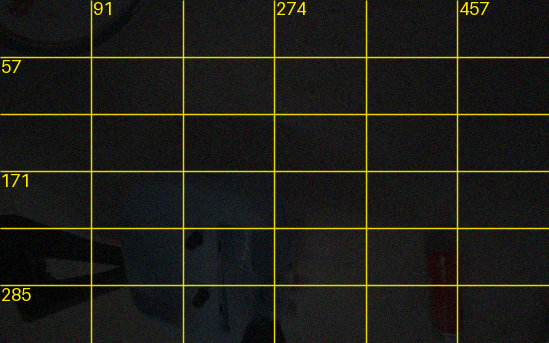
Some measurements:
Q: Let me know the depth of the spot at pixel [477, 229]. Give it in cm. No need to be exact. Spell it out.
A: Twelve centimetres
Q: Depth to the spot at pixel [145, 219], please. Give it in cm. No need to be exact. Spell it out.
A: Eleven centimetres
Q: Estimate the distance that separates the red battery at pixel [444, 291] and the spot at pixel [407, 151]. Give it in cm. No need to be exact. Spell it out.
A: Seven centimetres
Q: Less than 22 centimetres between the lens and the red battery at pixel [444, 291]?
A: Yes
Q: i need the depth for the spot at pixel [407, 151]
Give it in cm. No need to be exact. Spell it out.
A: Twelve centimetres
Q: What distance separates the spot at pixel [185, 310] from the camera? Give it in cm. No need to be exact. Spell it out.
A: Twelve centimetres
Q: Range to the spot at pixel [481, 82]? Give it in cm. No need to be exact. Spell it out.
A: Eleven centimetres
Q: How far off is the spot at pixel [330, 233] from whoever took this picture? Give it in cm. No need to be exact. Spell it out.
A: Fourteen centimetres
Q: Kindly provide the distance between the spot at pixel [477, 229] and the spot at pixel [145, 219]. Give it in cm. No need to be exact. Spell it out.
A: Sixteen centimetres
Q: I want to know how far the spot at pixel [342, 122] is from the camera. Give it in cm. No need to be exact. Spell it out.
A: Twelve centimetres
